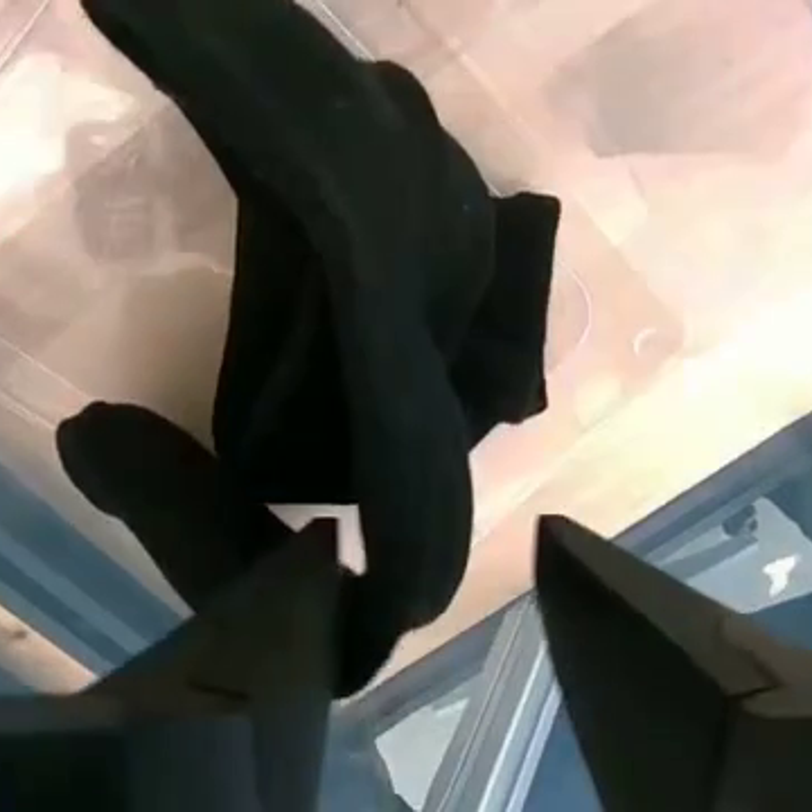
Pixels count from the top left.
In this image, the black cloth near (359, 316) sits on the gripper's left.
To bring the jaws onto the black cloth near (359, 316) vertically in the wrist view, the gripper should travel 34mm up.
